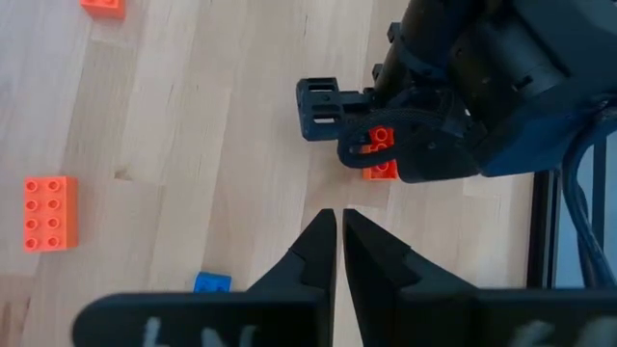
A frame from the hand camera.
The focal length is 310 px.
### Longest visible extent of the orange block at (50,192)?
Looks like 6.3 cm.

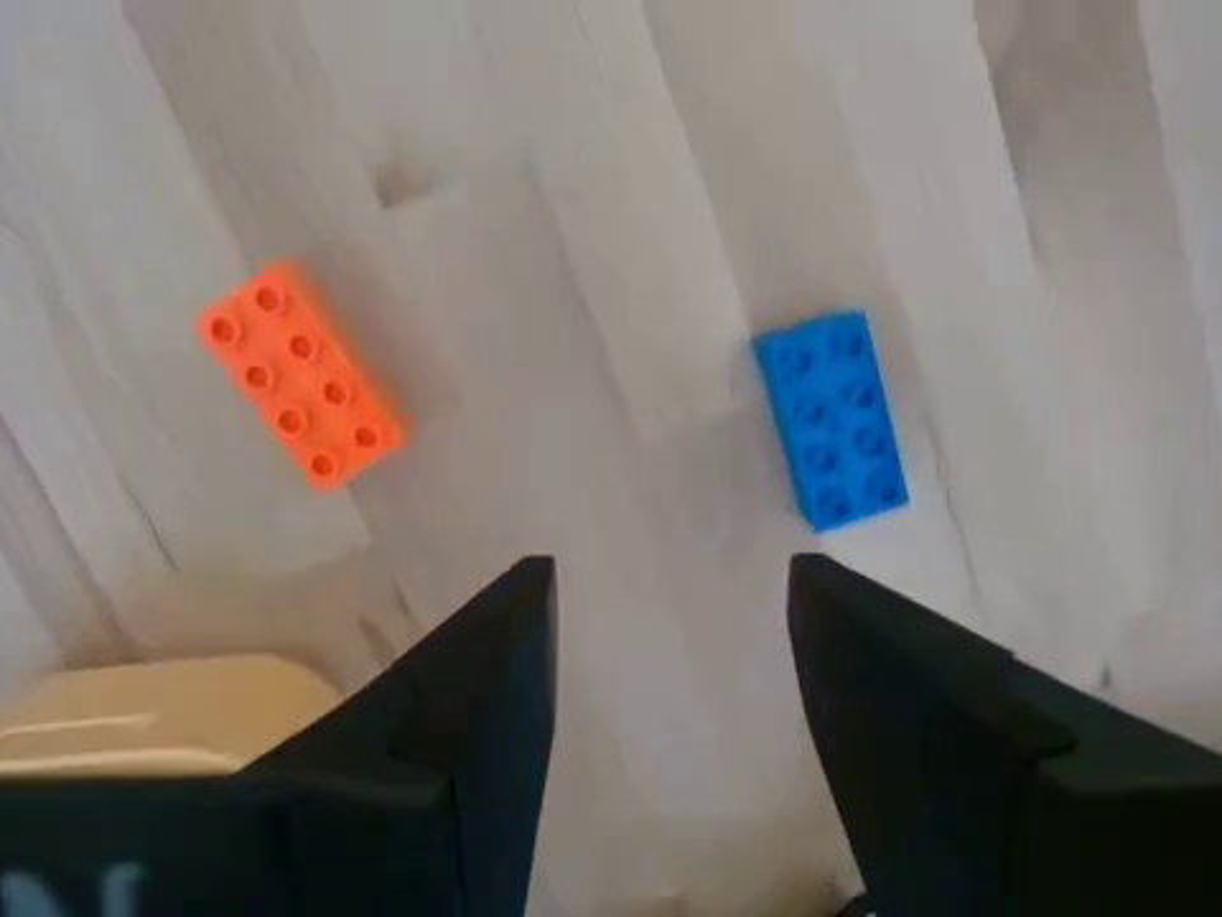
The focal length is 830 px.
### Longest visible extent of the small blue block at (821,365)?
Looks like 6.5 cm.

